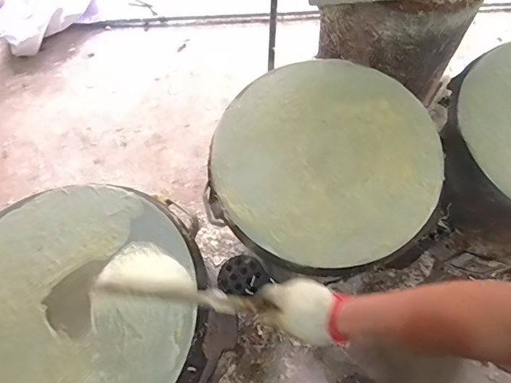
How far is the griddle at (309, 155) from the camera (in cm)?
70.7
